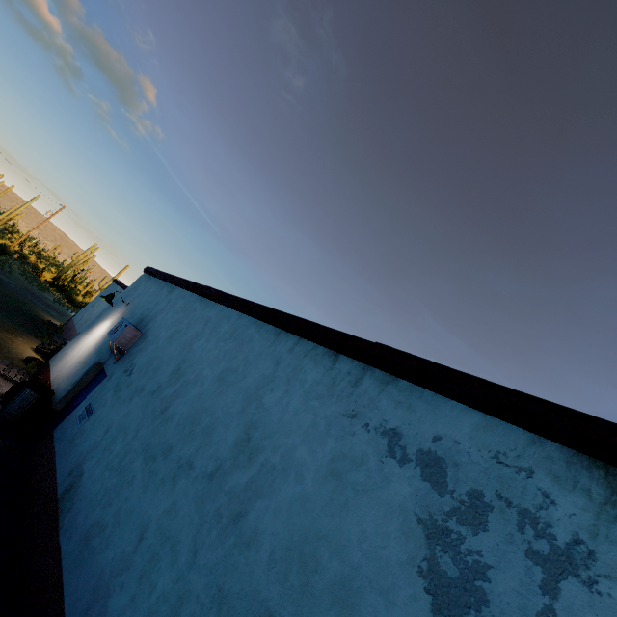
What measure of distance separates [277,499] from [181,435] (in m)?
1.99

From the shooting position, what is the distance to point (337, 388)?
3539 millimetres

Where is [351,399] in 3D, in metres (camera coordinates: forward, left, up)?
(3.35, -0.47, -0.99)

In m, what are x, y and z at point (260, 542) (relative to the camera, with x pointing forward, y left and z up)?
(2.83, 0.44, -2.14)

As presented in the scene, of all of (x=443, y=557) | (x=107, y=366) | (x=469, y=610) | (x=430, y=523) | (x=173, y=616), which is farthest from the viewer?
(x=107, y=366)

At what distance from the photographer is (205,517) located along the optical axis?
10.8 feet

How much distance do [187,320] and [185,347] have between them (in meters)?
0.94

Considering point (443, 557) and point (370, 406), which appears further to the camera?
point (370, 406)

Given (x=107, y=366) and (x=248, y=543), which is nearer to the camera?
(x=248, y=543)

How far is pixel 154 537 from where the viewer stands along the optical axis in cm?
344

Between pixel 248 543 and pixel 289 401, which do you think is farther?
pixel 289 401

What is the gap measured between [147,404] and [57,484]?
185 centimetres

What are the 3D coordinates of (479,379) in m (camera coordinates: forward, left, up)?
(2.73, -1.51, -0.63)

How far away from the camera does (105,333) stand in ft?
29.4

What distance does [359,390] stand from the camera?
3.37 meters

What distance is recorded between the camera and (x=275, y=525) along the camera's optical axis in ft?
9.39

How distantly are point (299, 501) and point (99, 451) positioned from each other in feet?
13.3

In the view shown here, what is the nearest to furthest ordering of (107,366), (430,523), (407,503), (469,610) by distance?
(469,610)
(430,523)
(407,503)
(107,366)

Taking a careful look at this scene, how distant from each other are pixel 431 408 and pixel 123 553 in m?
3.79

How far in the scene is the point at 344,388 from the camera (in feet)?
11.4

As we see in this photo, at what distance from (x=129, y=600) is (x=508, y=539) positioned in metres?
3.58

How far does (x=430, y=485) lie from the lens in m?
2.46

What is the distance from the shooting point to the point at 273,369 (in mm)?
4293
